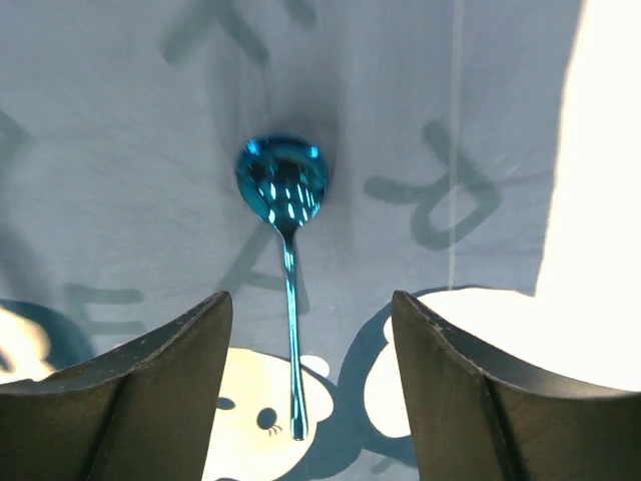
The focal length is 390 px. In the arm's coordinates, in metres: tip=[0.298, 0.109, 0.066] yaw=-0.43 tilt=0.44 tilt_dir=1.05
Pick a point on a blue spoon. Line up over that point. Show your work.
Blue spoon: at (281, 169)
Spot straight below the gripper: (307, 241)
Offset right in the picture ≈ -0.011 m
Offset up in the picture ≈ 0.038 m
Picture right, in the arm's axes = (cos(yaw), sin(yaw)) = (cos(-0.43), sin(-0.43)) = (0.909, -0.417)
Picture up, in the arm's axes = (-sin(yaw), cos(yaw)) = (0.417, 0.909)
Move = offset right · picture right + offset up · picture up = -0.011 · (0.909, -0.417) + 0.038 · (0.417, 0.909) = (0.006, 0.039) m
Target = tip + move = (0.298, 0.109) + (0.006, 0.039) = (0.304, 0.148) m
Length of the move = √(0.006² + 0.039²) = 0.039 m
Lined up already (within 0.02 m)? 0.039 ≥ 0.02, so no
